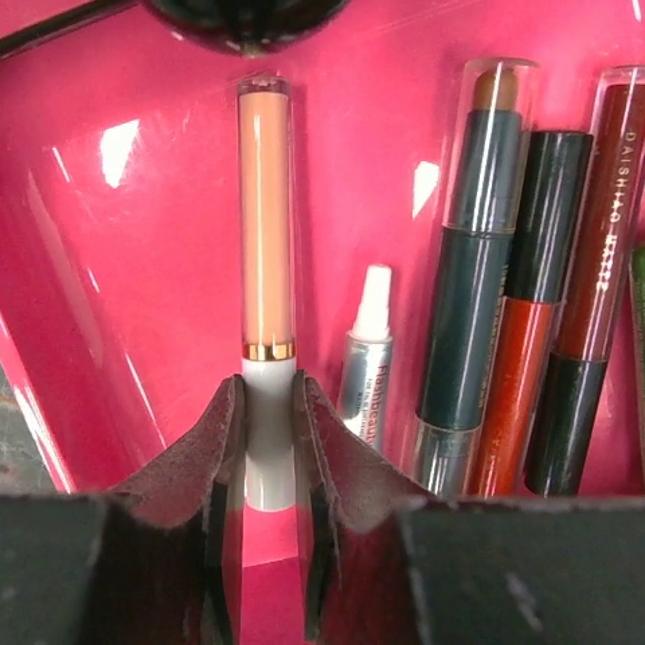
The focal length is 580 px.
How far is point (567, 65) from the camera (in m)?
0.13
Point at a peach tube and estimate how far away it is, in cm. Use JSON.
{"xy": [266, 215], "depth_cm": 13.7}
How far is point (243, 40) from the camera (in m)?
0.06
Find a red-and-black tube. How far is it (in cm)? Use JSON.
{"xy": [531, 269], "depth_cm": 13.4}
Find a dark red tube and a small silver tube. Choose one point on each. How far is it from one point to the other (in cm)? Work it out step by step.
Dark red tube: at (605, 229), depth ≈ 13.0 cm
Small silver tube: at (367, 352), depth ≈ 14.5 cm
Difference in the image plane ≈ 5.9 cm
Depth difference = 14.5 - 13.0 = 1.5 cm
Straight-line distance = √(difference in the image plane² + depth difference²) = √(5.9² + 1.5²) = 6.1 cm
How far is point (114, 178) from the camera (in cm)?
15.1
